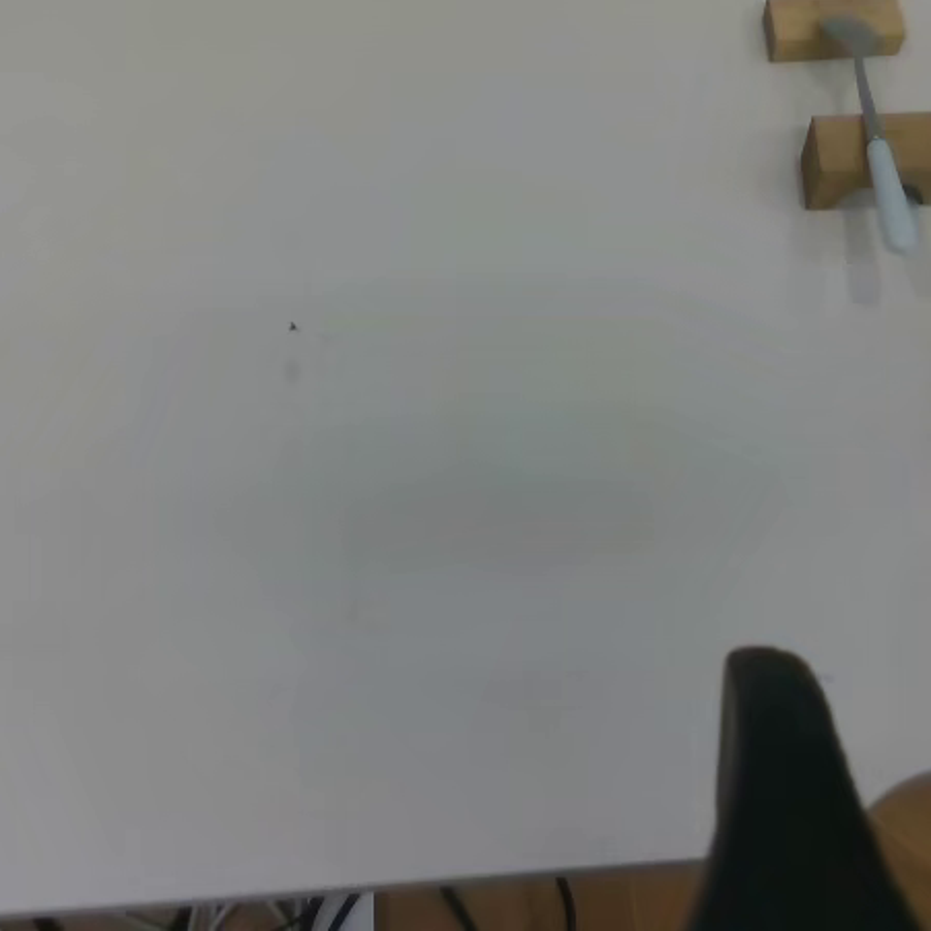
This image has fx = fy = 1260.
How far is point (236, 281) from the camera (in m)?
0.561
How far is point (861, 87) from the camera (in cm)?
57.7
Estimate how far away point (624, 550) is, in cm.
49.7
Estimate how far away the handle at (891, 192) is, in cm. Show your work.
Actual size ~ 5.1 cm
Endpoints: (881, 139), (904, 253)
Size in pixels = sqrt((904 - 881)**2 + (253 - 139)**2) = 116 px
Depth = focal length * actual size / size in pixels = 1260 * 5.1 / 116 = 55.4 cm
